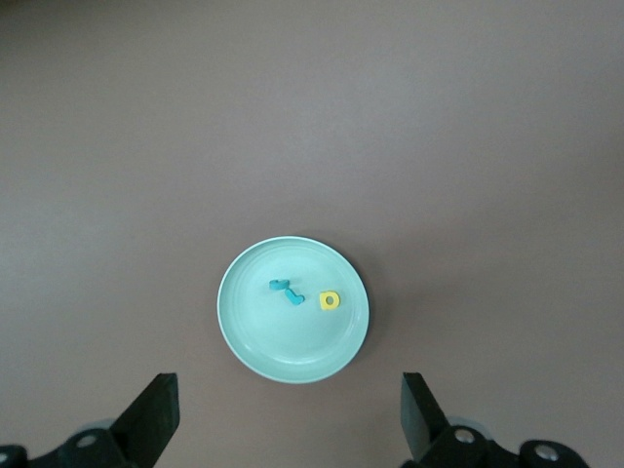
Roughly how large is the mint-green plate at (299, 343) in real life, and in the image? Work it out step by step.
Physical span ~ 19.6 cm
Edges: (217, 310), (368, 310)
Span in pixels = 368 - 217 = 151 px
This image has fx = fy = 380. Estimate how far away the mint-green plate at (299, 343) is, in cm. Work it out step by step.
Depth = focal length * physical span / span in pixels = 380 * 19.6 / 151 = 49.3 cm
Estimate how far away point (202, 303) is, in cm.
52.4
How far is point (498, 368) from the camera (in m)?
0.49
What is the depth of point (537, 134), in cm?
44.1
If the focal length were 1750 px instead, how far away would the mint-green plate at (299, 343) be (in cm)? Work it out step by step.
Depth = focal length * physical span / span in pixels = 1750 * 19.6 / 151 = 227.2 cm
